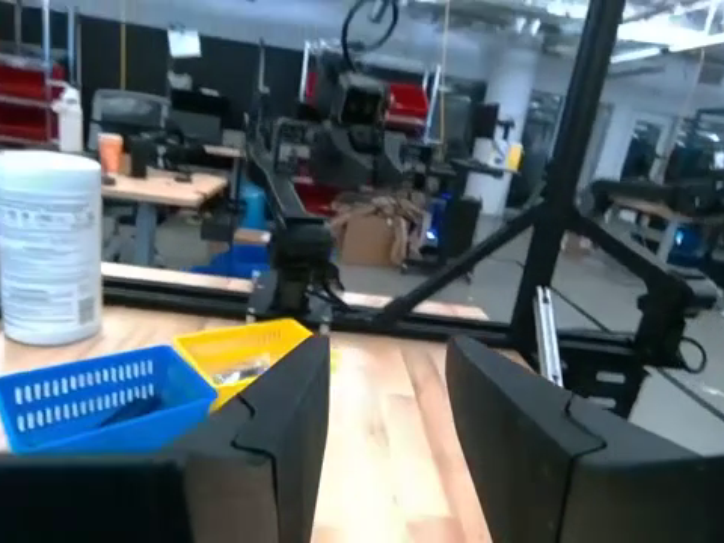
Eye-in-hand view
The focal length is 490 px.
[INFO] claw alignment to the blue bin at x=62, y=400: Left: 266 mm and down: 198 mm.
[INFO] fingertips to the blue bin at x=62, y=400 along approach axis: 273 mm.
